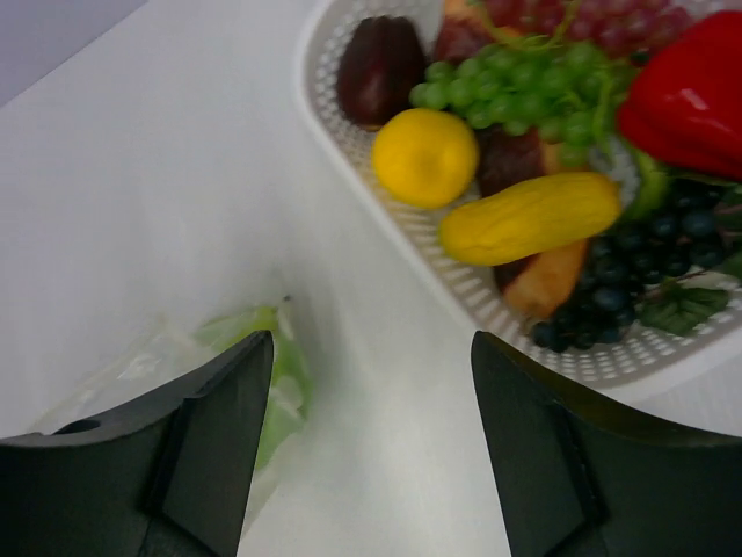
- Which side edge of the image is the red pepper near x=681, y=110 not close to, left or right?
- left
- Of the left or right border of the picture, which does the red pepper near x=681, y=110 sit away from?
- left
